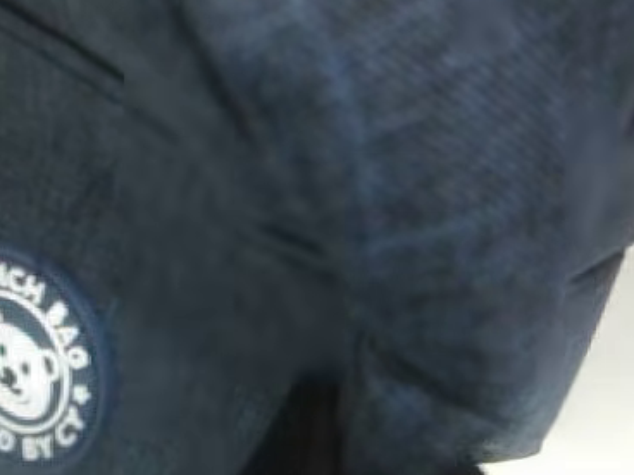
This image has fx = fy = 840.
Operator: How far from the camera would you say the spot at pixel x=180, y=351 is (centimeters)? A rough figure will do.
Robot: approx. 12 cm
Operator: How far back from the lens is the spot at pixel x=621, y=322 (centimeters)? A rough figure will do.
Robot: approx. 26 cm
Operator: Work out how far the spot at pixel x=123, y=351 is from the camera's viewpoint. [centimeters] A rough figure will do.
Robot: approx. 12 cm
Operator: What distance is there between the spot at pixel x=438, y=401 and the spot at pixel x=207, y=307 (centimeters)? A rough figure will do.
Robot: approx. 3 cm
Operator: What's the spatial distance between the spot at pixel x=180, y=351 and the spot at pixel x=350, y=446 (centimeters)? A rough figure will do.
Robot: approx. 3 cm
